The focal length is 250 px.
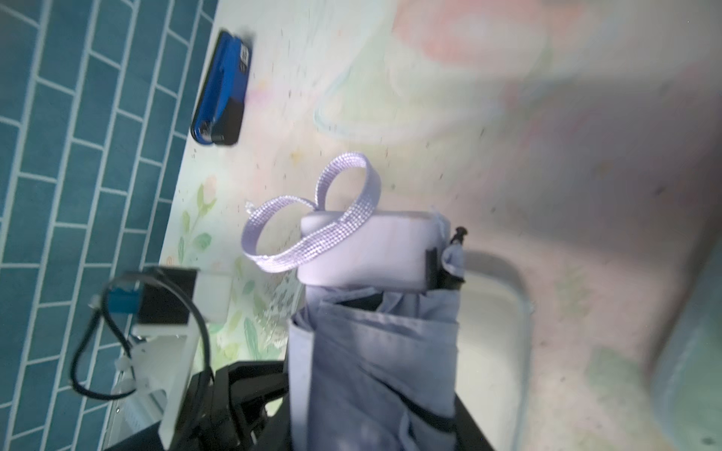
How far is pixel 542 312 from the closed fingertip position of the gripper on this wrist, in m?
0.16

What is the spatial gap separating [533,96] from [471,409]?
0.796 feet

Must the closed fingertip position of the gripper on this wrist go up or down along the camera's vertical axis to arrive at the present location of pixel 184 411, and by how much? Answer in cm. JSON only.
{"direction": "down", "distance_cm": 4.6}

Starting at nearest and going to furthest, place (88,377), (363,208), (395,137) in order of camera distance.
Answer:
(363,208), (395,137), (88,377)

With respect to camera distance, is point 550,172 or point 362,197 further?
point 550,172

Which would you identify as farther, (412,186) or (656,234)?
(412,186)

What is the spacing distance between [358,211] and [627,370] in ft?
0.71

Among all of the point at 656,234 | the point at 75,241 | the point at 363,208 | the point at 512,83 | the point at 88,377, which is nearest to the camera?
the point at 363,208

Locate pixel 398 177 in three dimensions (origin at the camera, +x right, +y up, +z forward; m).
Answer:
(0.035, 0.053, 0.257)

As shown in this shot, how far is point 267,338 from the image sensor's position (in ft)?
1.07

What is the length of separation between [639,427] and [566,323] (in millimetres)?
65

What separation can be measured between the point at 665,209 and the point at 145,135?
67.2cm

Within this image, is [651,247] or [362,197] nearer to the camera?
[362,197]

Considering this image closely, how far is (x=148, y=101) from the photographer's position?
1.464 ft

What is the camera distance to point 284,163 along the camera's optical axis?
1.122ft

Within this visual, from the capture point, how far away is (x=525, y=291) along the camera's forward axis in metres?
0.20

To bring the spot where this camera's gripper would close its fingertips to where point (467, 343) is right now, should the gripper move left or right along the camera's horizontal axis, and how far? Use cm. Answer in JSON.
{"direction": "right", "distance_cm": 8.6}

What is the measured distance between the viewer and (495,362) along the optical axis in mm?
201

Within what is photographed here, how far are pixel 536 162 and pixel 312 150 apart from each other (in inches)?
9.32

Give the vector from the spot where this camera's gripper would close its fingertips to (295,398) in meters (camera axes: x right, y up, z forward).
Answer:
(-0.020, 0.009, -0.026)

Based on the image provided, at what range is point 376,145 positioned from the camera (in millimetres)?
273

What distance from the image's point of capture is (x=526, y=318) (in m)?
0.19

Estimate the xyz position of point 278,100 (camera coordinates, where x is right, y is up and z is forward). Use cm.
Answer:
(-12.2, 17.6, 35.9)

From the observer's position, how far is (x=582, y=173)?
0.611 feet

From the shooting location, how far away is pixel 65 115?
14.81 inches

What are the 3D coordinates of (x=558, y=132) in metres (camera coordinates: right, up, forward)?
(0.150, 0.073, 0.195)

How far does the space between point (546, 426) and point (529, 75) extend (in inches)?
9.93
